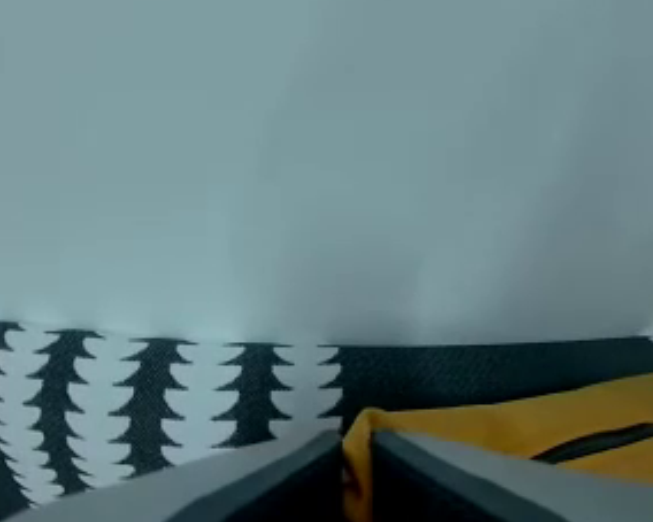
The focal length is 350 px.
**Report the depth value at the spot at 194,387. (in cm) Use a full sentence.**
In this image, the depth of the spot at 194,387 is roughly 21 centimeters.

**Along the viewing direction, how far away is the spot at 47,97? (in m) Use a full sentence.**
The spot at 47,97 appears at a camera distance of 0.14 meters.

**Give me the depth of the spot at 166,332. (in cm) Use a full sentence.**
Along the camera's viewing axis, the spot at 166,332 is 23 centimeters out.

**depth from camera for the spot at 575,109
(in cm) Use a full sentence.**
The spot at 575,109 lies at roughly 16 centimeters from the camera.

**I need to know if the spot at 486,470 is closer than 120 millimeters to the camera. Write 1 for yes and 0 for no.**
1

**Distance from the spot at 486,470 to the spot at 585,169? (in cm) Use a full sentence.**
distance from the spot at 585,169 to the spot at 486,470 is roughly 19 centimeters

